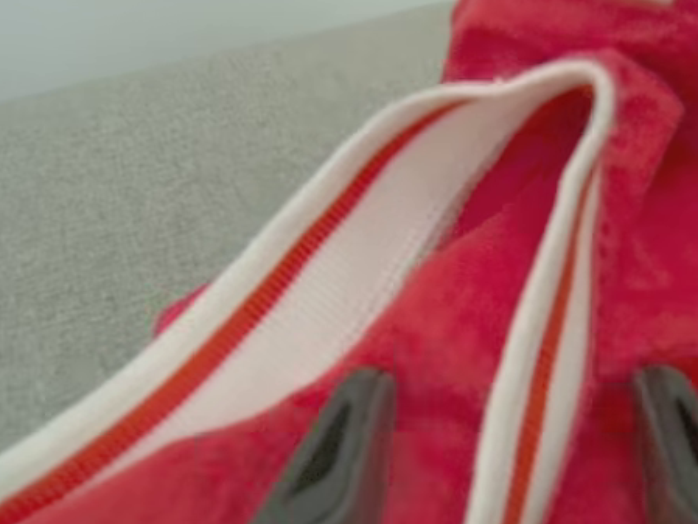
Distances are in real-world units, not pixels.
Q: what is distance between the spot at pixel (512,199) and the spot at pixel (98,137)
A: 19.5 cm
Q: farther from camera: the spot at pixel (52,132) or the spot at pixel (125,305)?
A: the spot at pixel (52,132)
Q: Can you estimate how far the spot at pixel (207,118) is from the spot at pixel (125,305)?
A: 9.3 cm
